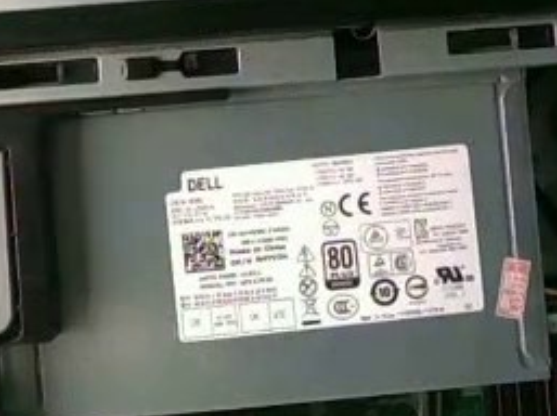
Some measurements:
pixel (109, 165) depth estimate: 21.2 cm
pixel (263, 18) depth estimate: 20.4 cm
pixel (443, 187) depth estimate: 22.0 cm
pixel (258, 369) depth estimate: 21.8 cm
